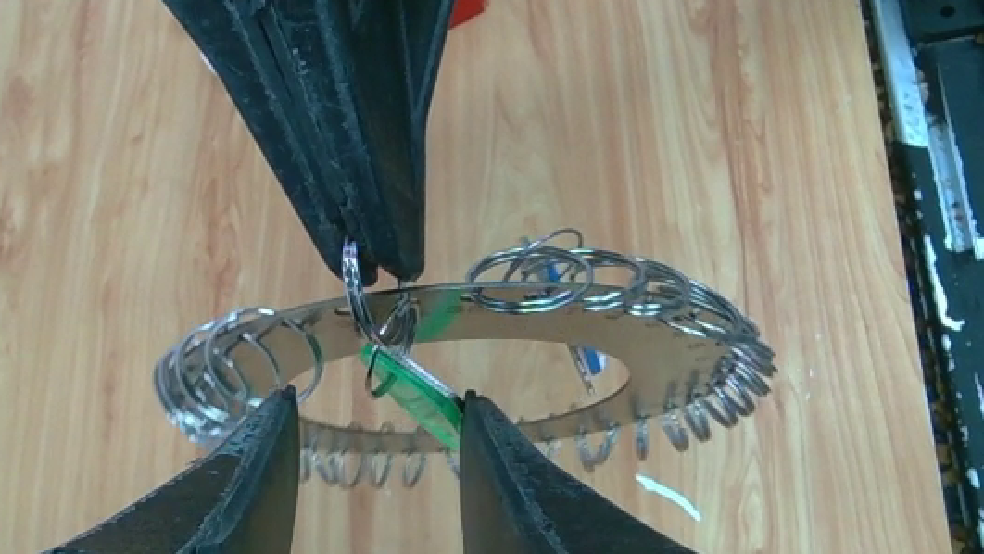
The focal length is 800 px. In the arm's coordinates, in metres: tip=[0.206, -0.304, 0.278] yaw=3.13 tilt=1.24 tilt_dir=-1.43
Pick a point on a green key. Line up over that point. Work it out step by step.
Green key: at (425, 399)
Spot straight below the gripper: (603, 513)
Gap right in the picture ≈ 0.007 m (measured parallel to the ground, though from here the point appears left of the landing spot)
Gap up in the picture ≈ 0.002 m
Picture right, in the arm's axes = (cos(yaw), sin(yaw)) = (cos(3.13), sin(3.13)) = (-1.000, 0.012)
Picture up, in the arm's axes = (-sin(yaw), cos(yaw)) = (-0.012, -1.000)
Move = gap right · picture right + gap up · picture up = 0.007 · (-1.000, 0.012) + 0.002 · (-0.012, -1.000) = (-0.007, -0.002) m
New position = tip + move = (0.206, -0.304) + (-0.007, -0.002) = (0.199, -0.306) m
Distance to move = √((-0.007)² + (-0.002)²) = 0.007 m
Lined up already (within 0.02 m)? 0.007 < 0.02, so yes
